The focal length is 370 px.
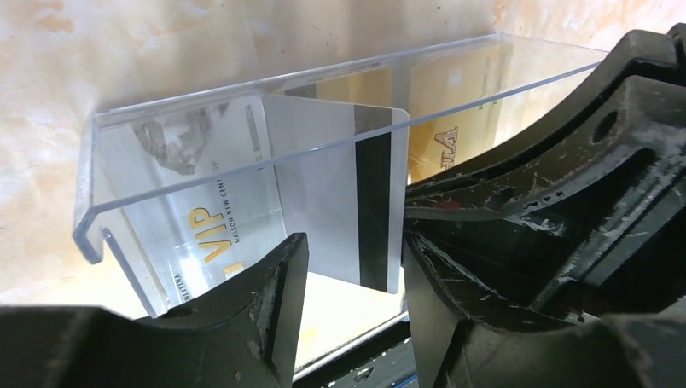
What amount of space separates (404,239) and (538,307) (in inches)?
1.94

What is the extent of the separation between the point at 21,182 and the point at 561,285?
0.166 metres

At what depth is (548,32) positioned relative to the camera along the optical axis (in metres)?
0.211

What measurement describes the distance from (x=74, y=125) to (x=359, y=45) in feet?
0.349

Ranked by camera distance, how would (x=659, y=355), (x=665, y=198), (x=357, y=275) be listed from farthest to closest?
(x=357, y=275) > (x=665, y=198) > (x=659, y=355)

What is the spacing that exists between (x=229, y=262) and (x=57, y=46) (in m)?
0.096

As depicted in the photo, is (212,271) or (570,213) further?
(212,271)

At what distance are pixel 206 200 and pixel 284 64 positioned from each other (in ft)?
0.197

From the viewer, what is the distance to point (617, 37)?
0.821 ft

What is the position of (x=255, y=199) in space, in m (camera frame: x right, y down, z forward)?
(-0.035, 0.002, 0.151)

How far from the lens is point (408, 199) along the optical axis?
13.9 cm

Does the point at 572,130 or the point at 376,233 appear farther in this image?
the point at 376,233

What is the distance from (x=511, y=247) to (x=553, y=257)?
1.5cm

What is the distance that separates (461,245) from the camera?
13.3cm

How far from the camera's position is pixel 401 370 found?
1.073 feet

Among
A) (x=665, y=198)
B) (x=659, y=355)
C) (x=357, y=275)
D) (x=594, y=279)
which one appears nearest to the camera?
(x=659, y=355)

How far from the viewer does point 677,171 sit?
0.224ft

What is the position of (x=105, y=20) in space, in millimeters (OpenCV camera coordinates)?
(-69, -50, 109)

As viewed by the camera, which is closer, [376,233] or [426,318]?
[426,318]

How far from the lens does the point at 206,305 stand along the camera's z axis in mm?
78

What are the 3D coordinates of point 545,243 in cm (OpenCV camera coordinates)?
(6.3, 1.5, 11.2)

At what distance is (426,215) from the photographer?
0.424ft

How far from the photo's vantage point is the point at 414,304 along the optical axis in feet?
0.376
